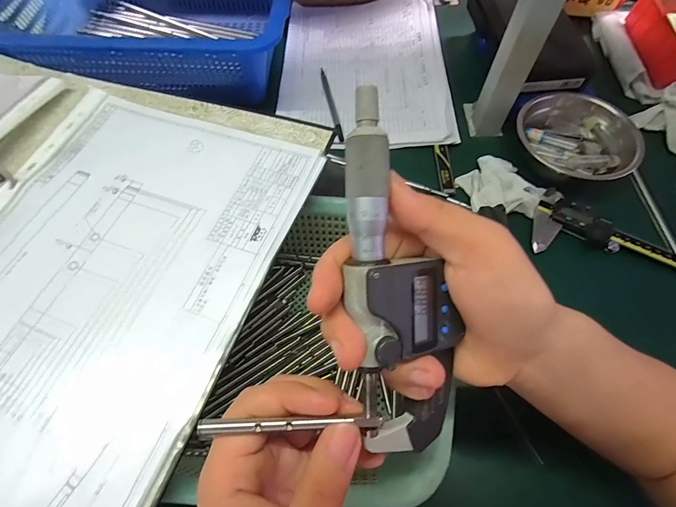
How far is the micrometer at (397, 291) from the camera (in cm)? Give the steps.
Edge pixels: (367, 85), (422, 451)
Real size parallel to the image plane ≈ 15.8 cm
Size in the image = √((422 − 367)² + (451 − 85)²) = 370 px
Focal length ≈ 370 px
Depth = focal length × real size ÷ size in the image = 370 × 15.8 ÷ 370 = 15.8 cm
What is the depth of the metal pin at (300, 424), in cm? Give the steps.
Edge pixels: (196, 430), (382, 424)
Real size parallel to the image plane ≈ 8.1 cm
Size in the image = √((382 − 196)² + (430 − 424)²) = 186 px
Depth = focal length × real size ÷ size in the image = 370 × 8.1 ÷ 186 = 16.1 cm
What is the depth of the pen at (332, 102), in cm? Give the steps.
Edge pixels: (322, 68), (341, 143)
Real size parallel to the image plane ≈ 10.3 cm
Size in the image = √((341 − 322)² + (143 − 68)²) = 77 px
Depth = focal length × real size ÷ size in the image = 370 × 10.3 ÷ 77 = 49.5 cm
